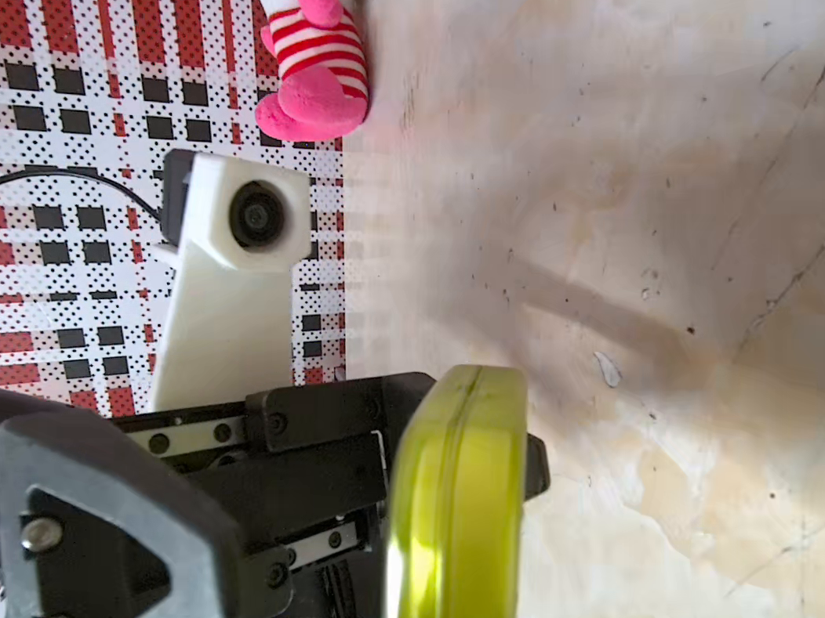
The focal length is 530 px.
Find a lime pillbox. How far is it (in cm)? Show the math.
Pixel: (456, 564)
Opposite edges: (383, 594), (517, 606)
Size in pixels = √((517 − 383)² + (606 − 594)²) = 135 px
Physical size ≈ 2.1 cm
Distance = focal length × physical size / size in pixels = 530 × 2.1 / 135 = 8.2 cm
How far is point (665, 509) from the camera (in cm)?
18.5
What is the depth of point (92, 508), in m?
0.109
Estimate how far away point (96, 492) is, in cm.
10.8
